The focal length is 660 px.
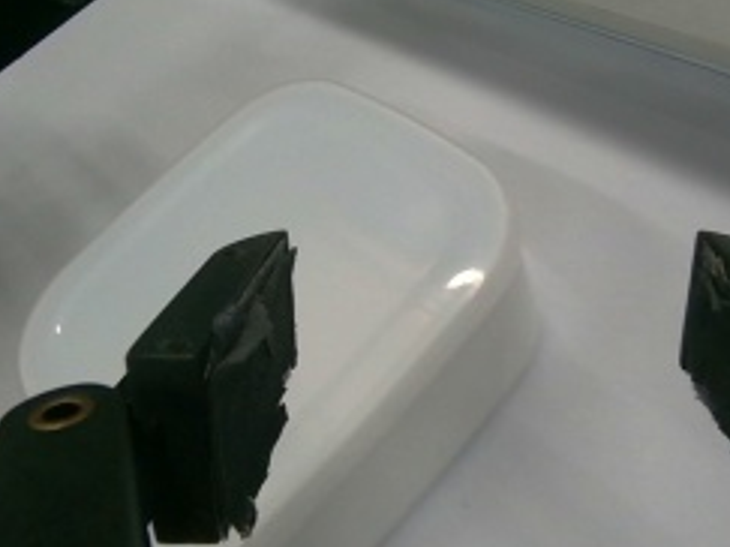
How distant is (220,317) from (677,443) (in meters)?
0.146

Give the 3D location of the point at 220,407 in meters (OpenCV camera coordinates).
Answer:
(-0.015, 0.014, 0.074)

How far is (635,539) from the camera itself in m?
0.167

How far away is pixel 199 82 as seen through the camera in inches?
13.70

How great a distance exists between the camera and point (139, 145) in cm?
34.0

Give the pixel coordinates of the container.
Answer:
[310, 287]

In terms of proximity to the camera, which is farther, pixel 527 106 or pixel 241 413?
pixel 527 106

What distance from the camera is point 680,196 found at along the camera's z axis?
207mm

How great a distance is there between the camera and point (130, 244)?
0.669ft

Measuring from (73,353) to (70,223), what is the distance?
15.2 centimetres

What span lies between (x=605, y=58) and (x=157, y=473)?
0.779ft

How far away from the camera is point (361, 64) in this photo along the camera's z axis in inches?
12.03

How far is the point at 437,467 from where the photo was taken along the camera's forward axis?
196 mm

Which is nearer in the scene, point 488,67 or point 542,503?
point 542,503

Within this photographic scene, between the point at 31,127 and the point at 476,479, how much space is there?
32.6cm

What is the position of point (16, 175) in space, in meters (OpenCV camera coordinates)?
(-0.184, -0.053, 0.365)

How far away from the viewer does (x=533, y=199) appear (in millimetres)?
231

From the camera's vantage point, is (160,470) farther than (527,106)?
No
